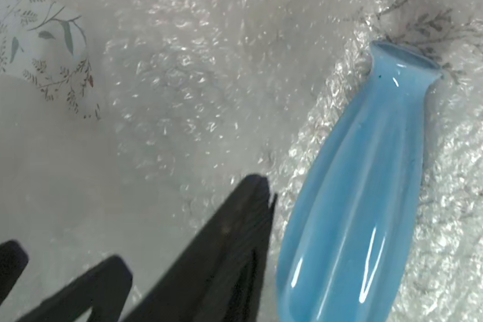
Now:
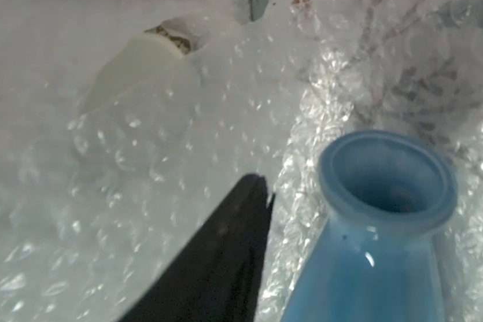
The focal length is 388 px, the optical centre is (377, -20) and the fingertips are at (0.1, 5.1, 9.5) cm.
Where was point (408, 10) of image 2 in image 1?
out of view
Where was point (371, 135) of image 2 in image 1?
[398, 43]
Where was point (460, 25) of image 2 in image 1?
out of view
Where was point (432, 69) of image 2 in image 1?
[438, 15]
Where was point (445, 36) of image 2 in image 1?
out of view
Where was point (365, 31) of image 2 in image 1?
out of view
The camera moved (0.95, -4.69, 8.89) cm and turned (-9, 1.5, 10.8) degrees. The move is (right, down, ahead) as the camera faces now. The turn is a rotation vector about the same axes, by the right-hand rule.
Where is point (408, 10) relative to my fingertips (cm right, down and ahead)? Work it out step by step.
In image 1: out of view, so can't triangulate
Depth ~ 12.1 cm
Right of the camera = (x - centre x) * depth / focal length = (408 - 377) * 12.1 / 388 = 1.0 cm
Down from the camera = (y - centre y) * depth / focal length = (10 - (-20)) * 12.1 / 388 = 0.9 cm
From the fingertips = (right, down, depth) - fingertips = (1.0, 0.9, 12.1) - (0.1, 5.1, 9.5) = (0.9, -4.2, 2.6) cm
Between the fingers? no
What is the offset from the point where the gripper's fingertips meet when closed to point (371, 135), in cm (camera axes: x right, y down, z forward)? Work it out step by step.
In image 1: (398, 43)
Lens distortion: small
Corrected for the turn = (398, 43) rotated by (9, -1.5, -10.8) degrees = (393, -22)
Parallax in y = -22 - 135 = -157 px
Pixels from centre = -22 - (-20) = -2 px
Depth = (focal length * move down - pixels from centre * move ahead) / parallax = (388 * (-4.69) - (-2) * 8.89) / (-157) = (-1819.72 - (-17.78)) / (-157) = -1801.94 / (-157) = 11.5 cm
Right of the camera ~ -0.2 cm
Down from the camera ~ 4.3 cm
From the fingertips = (right, down, depth) - fingertips = (-0.2, 4.3, 11.5) - (0.1, 5.1, 9.5) = (-0.3, -0.8, 2.0) cm
Between the fingers? no
